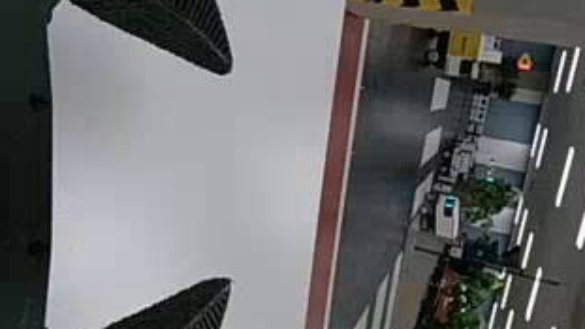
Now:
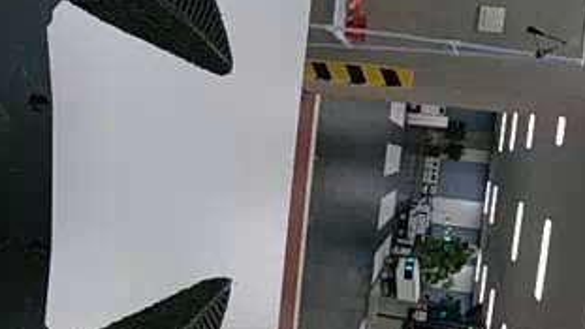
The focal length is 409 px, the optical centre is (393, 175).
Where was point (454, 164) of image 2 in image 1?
[503, 103]
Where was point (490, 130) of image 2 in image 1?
[546, 68]
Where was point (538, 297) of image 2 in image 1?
[580, 246]
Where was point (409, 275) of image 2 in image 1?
[448, 212]
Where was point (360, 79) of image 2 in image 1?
[413, 2]
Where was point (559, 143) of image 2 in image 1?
out of view
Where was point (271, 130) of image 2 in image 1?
[309, 40]
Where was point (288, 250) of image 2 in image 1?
[331, 181]
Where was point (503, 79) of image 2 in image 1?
[576, 6]
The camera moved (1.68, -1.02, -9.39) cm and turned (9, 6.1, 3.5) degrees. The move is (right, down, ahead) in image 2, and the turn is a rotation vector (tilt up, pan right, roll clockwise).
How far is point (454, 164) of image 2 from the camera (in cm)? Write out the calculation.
Same point in image 1: (503, 103)
Lens distortion: small
Without the rotation = (503, 103) rotated by (-9, -6.1, -3.5) degrees = (454, 164)
Shift in x = 454 - 454 = 0 px, too small to triangulate
Depth ≈ 1443.7 cm
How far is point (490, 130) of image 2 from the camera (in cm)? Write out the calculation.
Same point in image 1: (546, 68)
Lens distortion: small
Without the rotation = (546, 68) rotated by (-9, -6.1, -3.5) degrees = (490, 130)
Shift in x = 490 - 490 = 0 px, too small to triangulate
Depth ≈ 1410.8 cm
